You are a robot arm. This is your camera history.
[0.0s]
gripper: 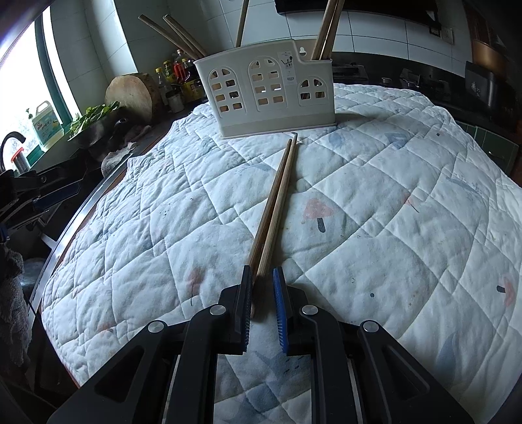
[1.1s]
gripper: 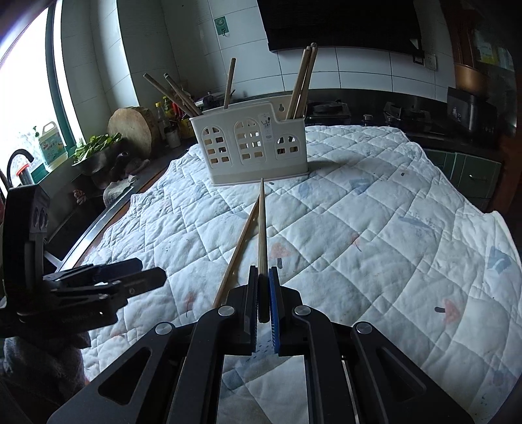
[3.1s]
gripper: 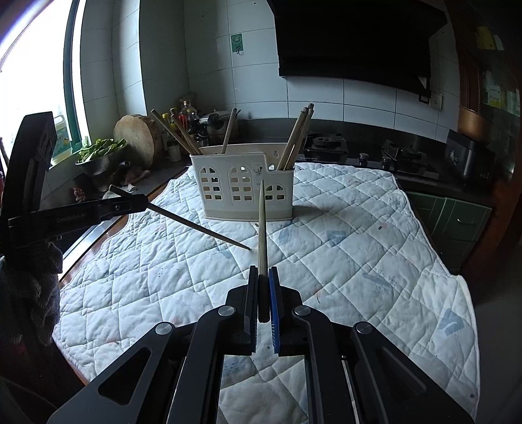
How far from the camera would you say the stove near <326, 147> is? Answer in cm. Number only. 85.0
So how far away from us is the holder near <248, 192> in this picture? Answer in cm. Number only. 37.9
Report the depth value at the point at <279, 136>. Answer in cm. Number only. 114.3
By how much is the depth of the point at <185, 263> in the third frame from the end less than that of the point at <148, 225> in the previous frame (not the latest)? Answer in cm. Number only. 18.0
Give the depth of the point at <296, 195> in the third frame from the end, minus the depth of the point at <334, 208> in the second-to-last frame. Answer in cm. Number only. -8.9
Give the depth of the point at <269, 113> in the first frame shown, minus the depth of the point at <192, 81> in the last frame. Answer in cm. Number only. -79.1
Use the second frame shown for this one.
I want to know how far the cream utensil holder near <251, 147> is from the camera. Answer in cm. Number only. 32.8
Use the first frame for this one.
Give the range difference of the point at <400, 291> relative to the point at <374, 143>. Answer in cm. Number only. -11.6
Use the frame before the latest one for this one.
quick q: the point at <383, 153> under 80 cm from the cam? Yes
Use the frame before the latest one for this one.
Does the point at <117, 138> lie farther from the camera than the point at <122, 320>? Yes
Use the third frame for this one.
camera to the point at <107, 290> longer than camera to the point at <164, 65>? No
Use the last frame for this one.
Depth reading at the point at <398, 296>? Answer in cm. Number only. 23.1
